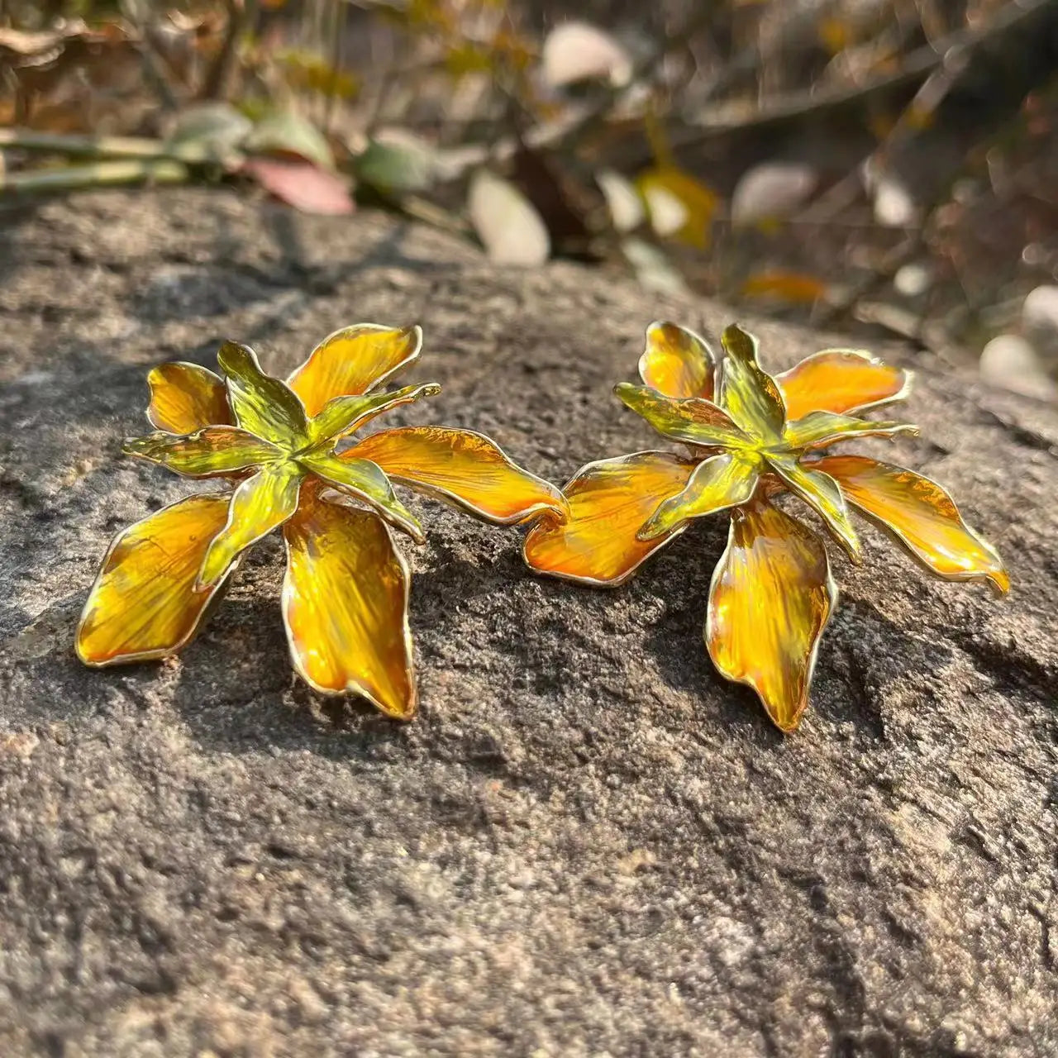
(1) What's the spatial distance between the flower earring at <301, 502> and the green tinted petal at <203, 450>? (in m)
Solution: 0.013 metres
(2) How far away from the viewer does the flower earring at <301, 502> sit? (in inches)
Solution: 7.3 inches
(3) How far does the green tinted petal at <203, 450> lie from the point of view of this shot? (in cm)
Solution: 18.6 centimetres
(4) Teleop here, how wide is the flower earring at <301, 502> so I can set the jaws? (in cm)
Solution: 5.2 centimetres
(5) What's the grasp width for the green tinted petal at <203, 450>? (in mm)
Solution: 6 millimetres
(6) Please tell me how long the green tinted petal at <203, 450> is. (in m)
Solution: 0.019 metres
